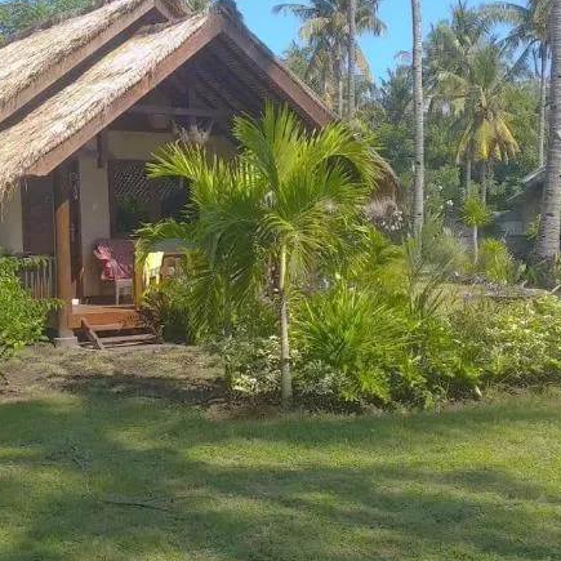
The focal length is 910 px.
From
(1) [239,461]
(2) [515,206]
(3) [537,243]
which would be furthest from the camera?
(2) [515,206]

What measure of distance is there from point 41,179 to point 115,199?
111cm

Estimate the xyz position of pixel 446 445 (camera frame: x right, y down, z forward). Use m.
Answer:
(1.18, 1.17, 6.44)

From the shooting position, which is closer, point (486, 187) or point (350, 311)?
point (350, 311)

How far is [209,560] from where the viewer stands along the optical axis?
4.28 meters

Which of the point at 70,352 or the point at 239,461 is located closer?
the point at 239,461

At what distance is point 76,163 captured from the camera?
1264 cm

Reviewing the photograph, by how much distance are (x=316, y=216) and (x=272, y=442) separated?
6.21 ft

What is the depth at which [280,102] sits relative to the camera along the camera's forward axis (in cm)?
1163

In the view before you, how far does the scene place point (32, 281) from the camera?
10.7 meters

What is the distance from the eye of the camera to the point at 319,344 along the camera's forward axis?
24.3ft

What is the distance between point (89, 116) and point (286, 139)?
125 inches

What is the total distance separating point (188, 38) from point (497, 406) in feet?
17.9

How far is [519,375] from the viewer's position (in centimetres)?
800

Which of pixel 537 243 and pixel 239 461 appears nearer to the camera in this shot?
pixel 239 461

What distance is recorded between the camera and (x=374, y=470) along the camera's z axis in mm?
5828

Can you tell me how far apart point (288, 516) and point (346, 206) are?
324 cm

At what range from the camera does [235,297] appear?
755cm

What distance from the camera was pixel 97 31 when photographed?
1208 centimetres

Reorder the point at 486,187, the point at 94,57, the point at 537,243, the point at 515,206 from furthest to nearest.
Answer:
the point at 486,187
the point at 515,206
the point at 537,243
the point at 94,57

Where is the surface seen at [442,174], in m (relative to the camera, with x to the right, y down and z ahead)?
(8.31, -5.41, 46.69)

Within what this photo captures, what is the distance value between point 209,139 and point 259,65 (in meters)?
2.62

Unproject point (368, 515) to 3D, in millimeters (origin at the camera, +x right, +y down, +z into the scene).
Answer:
(477, 1276, 4936)
